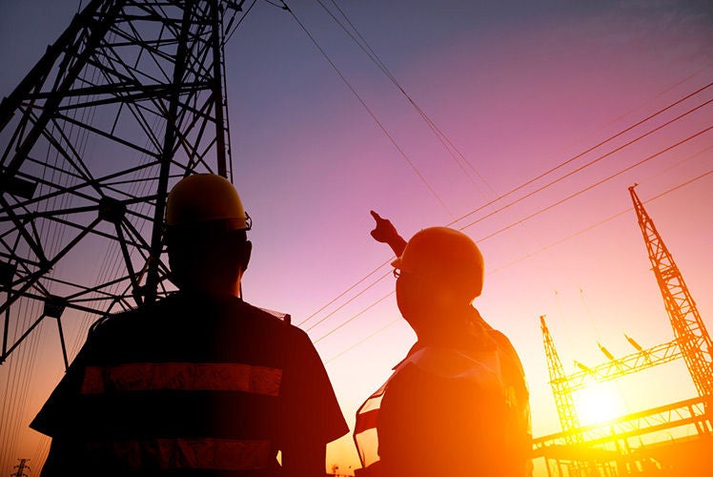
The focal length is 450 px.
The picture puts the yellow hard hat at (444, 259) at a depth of 1368 mm.
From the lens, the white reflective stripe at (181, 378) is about 936 mm away.
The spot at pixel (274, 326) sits 1058 mm from the camera.
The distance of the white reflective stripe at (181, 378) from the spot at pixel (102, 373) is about 166 mm.
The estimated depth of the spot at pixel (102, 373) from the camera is 938 mm.
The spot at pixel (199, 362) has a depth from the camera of 959 mm.
